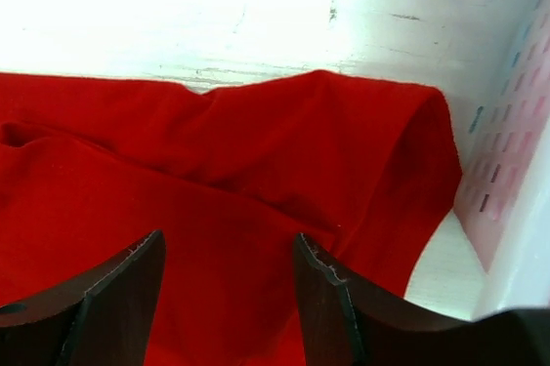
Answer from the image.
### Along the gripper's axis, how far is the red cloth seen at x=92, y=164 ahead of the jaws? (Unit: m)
0.04

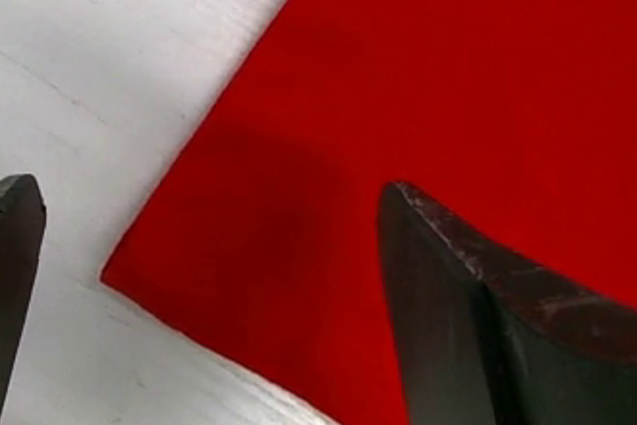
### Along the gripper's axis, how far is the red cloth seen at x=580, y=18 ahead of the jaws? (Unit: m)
0.05

